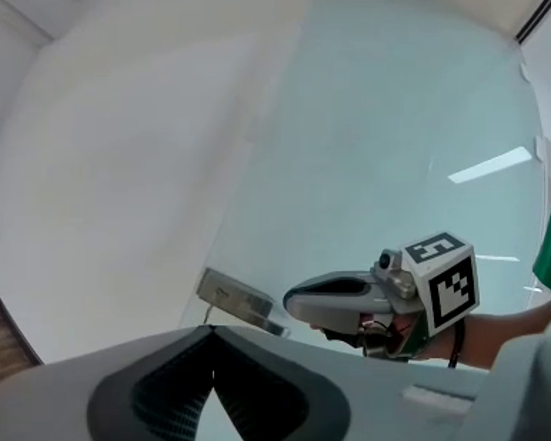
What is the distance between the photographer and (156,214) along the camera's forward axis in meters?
0.556

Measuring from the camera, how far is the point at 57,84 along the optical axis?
752 millimetres

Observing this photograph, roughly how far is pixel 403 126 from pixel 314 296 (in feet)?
1.646

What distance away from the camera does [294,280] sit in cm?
45.5

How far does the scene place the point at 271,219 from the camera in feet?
1.581

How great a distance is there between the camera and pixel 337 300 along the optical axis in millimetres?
203

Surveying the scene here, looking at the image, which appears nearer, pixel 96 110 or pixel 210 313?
pixel 210 313

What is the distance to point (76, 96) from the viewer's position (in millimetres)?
703

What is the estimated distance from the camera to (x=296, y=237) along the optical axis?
472mm

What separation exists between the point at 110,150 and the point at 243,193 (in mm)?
568

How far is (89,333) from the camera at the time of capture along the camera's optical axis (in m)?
0.524

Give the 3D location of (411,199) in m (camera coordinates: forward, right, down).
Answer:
(0.475, 0.308, -0.046)

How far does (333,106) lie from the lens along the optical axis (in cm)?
51.7

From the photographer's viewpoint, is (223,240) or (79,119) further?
(79,119)

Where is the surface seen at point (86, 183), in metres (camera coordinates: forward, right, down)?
(0.610, -0.707, -0.148)

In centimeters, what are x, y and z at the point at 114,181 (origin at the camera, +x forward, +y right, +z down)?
(59.3, -53.7, -13.7)

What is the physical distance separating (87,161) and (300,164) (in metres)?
0.800

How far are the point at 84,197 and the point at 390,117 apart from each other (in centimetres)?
101.3

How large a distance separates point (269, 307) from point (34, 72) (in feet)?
7.989

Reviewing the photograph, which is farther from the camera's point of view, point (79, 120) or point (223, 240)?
point (79, 120)

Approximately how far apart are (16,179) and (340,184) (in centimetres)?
167.4
